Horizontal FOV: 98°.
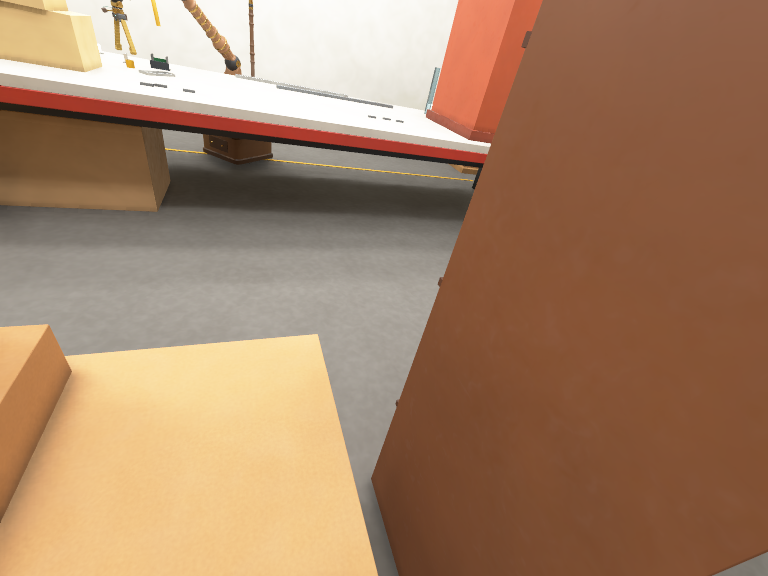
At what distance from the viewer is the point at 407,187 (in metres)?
4.246

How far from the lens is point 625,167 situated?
0.379 meters

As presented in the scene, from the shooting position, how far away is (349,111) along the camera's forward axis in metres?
2.860

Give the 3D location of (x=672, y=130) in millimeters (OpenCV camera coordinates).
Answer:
(290, -159, 336)

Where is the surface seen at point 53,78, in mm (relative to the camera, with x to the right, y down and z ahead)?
(-1770, -1122, 1790)

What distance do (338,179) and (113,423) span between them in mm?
3799

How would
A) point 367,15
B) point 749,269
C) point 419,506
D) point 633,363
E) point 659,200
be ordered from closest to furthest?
point 749,269, point 659,200, point 633,363, point 419,506, point 367,15

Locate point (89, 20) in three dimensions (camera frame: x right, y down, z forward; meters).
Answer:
(-1.891, -1.718, 2.146)

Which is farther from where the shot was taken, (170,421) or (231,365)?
(231,365)

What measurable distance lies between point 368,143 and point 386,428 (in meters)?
1.966

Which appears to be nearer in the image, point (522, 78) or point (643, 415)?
point (643, 415)

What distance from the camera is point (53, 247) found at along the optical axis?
1976mm

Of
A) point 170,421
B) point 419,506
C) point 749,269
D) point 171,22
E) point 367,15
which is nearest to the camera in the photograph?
point 749,269

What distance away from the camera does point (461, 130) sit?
2966 mm

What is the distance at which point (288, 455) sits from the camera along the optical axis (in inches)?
19.27

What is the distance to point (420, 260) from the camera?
2741mm

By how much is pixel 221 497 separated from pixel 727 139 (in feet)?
2.190

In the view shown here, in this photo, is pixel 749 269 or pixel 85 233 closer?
pixel 749 269

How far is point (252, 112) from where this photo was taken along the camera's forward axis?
2.123 m

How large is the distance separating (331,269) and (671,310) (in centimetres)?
214.2

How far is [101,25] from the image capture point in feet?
13.669

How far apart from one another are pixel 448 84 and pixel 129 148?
8.848 feet

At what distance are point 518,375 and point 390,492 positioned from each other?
0.775 m
